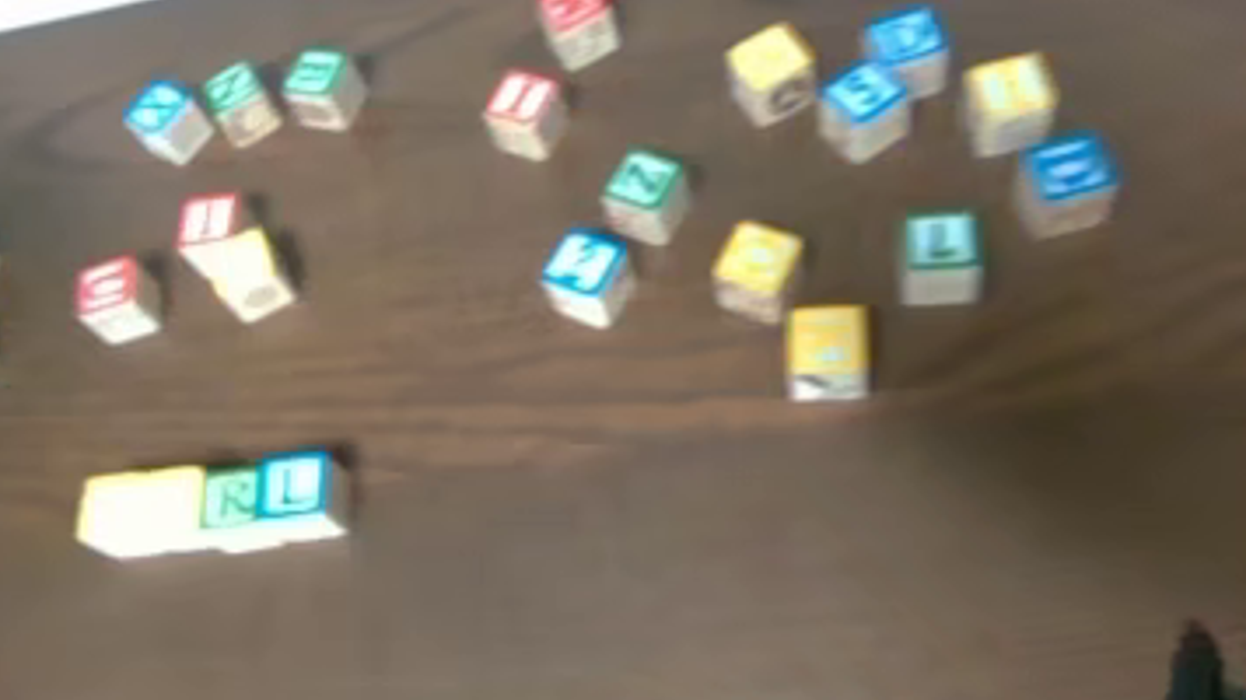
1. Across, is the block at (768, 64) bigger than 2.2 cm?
yes
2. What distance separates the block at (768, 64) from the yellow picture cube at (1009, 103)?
~11.2 cm
